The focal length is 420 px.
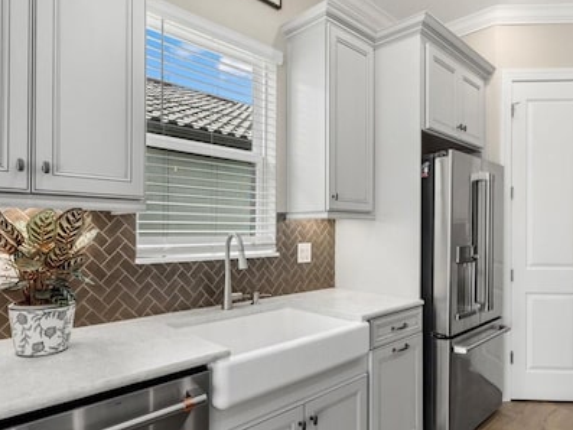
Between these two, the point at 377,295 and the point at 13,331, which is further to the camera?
the point at 377,295

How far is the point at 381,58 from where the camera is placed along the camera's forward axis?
272 cm

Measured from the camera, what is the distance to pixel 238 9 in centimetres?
235

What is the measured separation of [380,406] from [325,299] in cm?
63

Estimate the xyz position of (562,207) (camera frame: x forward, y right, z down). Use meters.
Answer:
(3.34, 2.06, -0.05)

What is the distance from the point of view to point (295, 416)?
1.67 m

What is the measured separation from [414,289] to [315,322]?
0.71 m

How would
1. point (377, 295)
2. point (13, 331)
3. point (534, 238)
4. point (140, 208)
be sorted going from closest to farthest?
point (13, 331)
point (140, 208)
point (377, 295)
point (534, 238)

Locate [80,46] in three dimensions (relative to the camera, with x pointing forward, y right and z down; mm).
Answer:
(1380, -685, -553)

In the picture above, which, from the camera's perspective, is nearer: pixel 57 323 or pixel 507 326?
pixel 57 323

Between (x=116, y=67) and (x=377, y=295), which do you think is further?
(x=377, y=295)

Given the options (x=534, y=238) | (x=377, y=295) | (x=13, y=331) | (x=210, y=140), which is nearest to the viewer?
(x=13, y=331)

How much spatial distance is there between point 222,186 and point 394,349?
1.26 metres

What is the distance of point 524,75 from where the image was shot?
3.40 metres

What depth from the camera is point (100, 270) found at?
173 centimetres

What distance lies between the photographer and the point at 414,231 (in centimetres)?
254

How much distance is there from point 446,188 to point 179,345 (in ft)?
5.74

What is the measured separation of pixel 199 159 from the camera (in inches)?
86.1

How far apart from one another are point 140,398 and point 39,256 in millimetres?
569

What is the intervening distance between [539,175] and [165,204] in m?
2.86

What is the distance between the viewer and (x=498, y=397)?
118 inches

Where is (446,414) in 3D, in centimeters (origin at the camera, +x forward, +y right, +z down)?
(246, 91, 115)

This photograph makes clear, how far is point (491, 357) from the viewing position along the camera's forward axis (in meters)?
2.89
